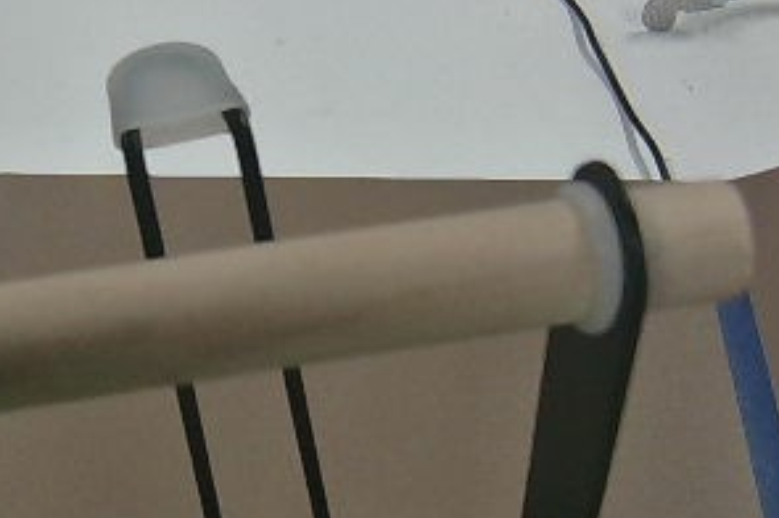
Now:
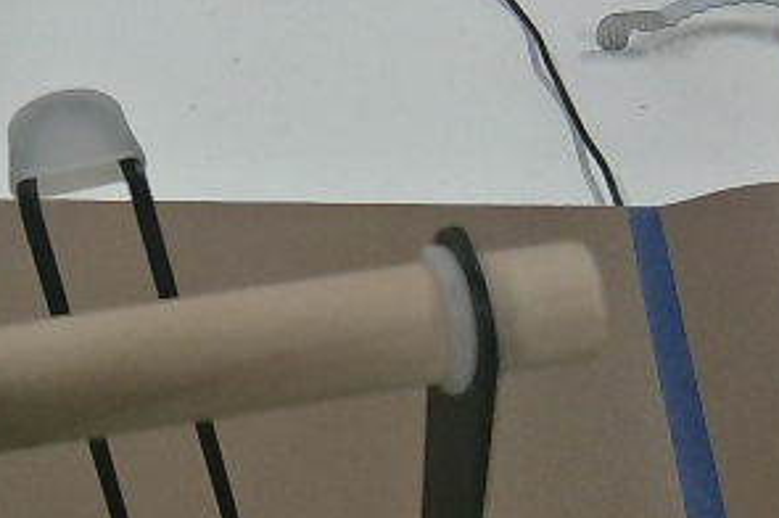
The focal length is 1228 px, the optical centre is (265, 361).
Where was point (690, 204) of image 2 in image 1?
[754, 179]
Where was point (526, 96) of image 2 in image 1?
[572, 77]
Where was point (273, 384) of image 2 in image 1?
[413, 323]
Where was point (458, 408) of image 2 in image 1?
[592, 349]
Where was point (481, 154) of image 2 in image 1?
[528, 135]
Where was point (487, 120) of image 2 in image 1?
[532, 101]
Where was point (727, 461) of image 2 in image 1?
out of view
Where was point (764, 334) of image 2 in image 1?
out of view
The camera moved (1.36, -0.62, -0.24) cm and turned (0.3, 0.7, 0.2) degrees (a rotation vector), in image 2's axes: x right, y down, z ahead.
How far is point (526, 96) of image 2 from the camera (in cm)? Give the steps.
Same point in image 1: (572, 77)
Lens distortion: small
Corrected for the turn = (572, 77) rotated by (-0.3, -0.7, -0.2) degrees = (555, 84)
Disparity in x = 555 − 526 = 29 px
Pixels from centre = 555 − 265 = 290 px
Depth = (focal length × move right − pixels from centre × move ahead) ÷ disparity = (1228 × 1.36 − 290 × (-0.24)) ÷ 29 = (1670.08 − (-69.6)) ÷ 29 = 1739.68 ÷ 29 = 60.0 cm
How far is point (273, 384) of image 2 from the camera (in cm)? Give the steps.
Same point in image 1: (413, 323)
Lens distortion: small
Corrected for the turn = (413, 323) rotated by (-0.3, -0.7, -0.2) degrees = (398, 329)
Disparity in x = 398 − 273 = 125 px
Pixels from centre = 398 − 265 = 133 px
Depth = (focal length × move right − pixels from centre × move ahead) ÷ disparity = (1228 × 1.36 − 133 × (-0.24)) ÷ 125 = (1670.08 − (-31.92)) ÷ 125 = 1702 ÷ 125 = 13.6 cm
